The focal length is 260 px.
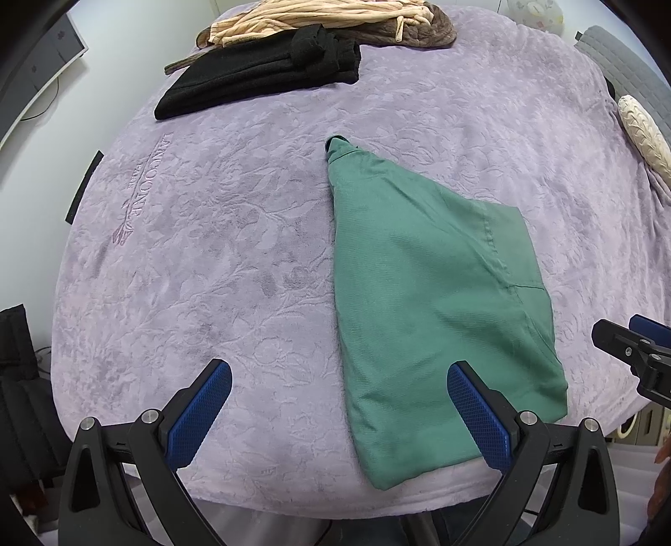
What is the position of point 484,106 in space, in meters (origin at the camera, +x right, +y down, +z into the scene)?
(0.306, -0.368, 0.373)

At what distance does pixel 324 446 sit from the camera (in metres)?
0.21

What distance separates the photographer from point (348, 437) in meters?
0.21

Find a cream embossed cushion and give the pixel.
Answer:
[646, 134]

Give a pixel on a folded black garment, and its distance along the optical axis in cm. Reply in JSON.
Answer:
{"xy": [259, 76], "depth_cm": 35.6}

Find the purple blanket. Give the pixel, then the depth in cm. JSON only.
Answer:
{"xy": [234, 260], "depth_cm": 28.0}

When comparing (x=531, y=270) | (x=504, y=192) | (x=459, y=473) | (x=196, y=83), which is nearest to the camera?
(x=459, y=473)

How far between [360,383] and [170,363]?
21.5 cm

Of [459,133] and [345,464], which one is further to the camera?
[459,133]

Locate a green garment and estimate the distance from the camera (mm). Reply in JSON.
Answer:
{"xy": [436, 302], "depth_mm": 211}

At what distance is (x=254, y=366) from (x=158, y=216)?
0.27 m

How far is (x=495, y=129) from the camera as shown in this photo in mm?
343

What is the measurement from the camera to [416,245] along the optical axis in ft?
0.72

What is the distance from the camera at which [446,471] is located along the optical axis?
18.4 centimetres

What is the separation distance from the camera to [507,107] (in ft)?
1.25

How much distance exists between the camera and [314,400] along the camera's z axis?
0.23 metres

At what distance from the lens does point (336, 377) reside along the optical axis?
0.23 meters

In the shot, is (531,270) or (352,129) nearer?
(531,270)

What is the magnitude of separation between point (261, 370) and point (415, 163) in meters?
0.32

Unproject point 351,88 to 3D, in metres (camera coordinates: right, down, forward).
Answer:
(0.029, -0.366, 0.379)

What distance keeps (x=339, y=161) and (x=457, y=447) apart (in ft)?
1.02
